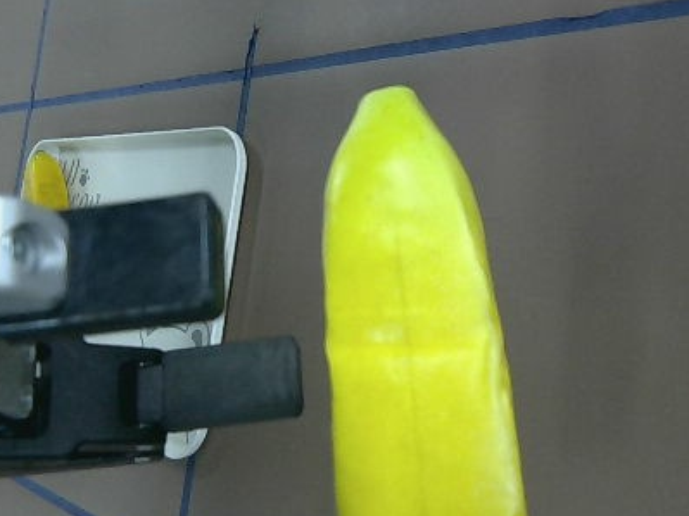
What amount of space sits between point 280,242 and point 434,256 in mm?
462

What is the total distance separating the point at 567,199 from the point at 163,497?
0.42 m

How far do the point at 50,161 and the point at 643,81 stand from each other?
0.63 m

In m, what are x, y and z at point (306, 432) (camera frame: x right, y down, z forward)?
(-0.026, 0.119, 0.553)

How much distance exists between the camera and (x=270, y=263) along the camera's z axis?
0.60 meters

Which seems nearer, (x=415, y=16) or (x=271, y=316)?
(x=415, y=16)

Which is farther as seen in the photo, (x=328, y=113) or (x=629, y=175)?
(x=328, y=113)

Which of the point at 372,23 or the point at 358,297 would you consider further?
the point at 372,23

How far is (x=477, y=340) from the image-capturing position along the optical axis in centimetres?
13.5

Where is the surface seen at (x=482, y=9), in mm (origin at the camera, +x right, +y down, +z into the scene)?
(86, -155, 490)

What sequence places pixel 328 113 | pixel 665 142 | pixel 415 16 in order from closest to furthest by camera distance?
pixel 665 142 < pixel 415 16 < pixel 328 113

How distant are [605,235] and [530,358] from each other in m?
0.08

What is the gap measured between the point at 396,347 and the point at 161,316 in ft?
0.26

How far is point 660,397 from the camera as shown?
386mm

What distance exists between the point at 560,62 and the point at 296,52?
0.770 ft

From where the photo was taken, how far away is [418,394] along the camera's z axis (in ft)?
0.45

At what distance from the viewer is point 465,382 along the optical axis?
0.441ft

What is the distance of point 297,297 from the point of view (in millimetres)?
576

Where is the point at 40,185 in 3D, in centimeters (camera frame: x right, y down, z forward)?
(-30.6, -7.3, 81.6)

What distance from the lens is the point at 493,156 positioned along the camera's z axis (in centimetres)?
47.2

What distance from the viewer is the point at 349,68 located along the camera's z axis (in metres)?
0.57

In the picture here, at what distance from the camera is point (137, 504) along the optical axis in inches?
26.81

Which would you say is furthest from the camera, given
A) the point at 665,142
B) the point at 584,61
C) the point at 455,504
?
the point at 584,61
